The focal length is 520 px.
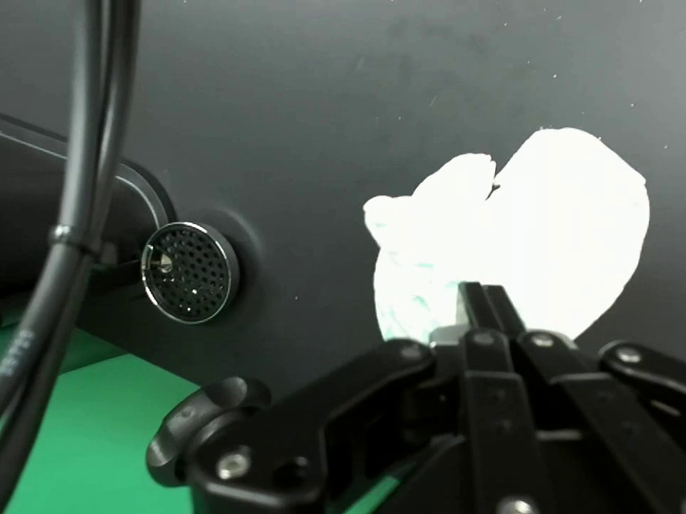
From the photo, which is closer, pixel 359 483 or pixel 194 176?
pixel 359 483

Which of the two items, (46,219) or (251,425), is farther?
(46,219)

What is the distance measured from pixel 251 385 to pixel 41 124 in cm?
39.3

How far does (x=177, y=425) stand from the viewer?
0.276m

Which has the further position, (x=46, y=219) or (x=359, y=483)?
(x=46, y=219)

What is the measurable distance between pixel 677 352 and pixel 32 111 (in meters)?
0.613

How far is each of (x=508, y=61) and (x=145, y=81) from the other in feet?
1.044

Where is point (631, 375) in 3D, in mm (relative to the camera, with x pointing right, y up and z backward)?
(63, -26, -109)

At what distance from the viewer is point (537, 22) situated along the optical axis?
1.227 ft

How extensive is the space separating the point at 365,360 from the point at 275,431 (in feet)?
0.096

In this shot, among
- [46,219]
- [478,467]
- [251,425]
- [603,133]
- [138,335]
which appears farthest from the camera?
[138,335]

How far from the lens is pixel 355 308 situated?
0.464 metres

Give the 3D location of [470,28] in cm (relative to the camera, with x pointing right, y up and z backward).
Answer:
(9.7, 17.3, -39.0)

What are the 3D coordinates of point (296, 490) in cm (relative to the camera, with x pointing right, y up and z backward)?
(-0.7, -3.9, -8.8)

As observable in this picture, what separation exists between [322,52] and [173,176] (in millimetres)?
181

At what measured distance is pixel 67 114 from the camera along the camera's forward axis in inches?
20.59

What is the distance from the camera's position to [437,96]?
407 mm

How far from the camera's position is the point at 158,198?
499 mm

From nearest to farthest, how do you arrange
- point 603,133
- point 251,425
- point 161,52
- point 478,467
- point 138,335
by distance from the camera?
point 478,467, point 251,425, point 603,133, point 161,52, point 138,335

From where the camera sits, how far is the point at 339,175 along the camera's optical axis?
1.463ft

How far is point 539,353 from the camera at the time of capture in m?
0.119

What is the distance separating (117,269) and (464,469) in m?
0.441

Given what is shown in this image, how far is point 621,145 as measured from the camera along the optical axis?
370 millimetres
